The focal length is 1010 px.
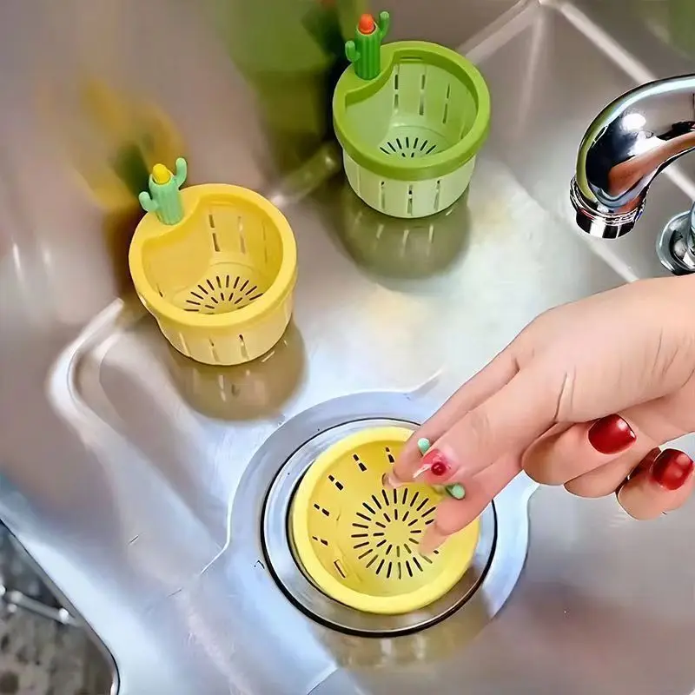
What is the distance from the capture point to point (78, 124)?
0.65 metres

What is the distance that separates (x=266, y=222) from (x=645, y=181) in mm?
284

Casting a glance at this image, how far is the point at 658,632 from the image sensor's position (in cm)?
69

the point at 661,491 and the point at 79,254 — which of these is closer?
the point at 661,491

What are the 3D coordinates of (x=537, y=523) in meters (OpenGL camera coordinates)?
(0.14, -0.13, -0.73)

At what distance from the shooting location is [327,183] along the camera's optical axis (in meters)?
0.84

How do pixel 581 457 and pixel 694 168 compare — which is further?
pixel 694 168

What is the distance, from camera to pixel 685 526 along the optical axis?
0.73m

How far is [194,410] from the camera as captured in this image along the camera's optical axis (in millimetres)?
766

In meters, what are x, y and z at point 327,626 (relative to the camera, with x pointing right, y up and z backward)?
(-0.01, -0.19, -0.70)

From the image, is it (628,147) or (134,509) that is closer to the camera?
(628,147)

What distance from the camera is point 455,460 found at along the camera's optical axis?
0.55 metres

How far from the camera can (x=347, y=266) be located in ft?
2.70

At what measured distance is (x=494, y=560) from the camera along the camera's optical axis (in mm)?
719

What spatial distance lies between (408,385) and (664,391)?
0.81 feet

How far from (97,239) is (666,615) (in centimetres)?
48

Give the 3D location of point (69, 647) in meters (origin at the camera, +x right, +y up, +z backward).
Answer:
(-0.19, -0.21, -0.70)

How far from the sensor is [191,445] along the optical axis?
0.75m

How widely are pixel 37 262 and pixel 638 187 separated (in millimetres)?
401

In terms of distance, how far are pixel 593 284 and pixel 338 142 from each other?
24 centimetres

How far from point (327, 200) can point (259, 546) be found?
0.29m
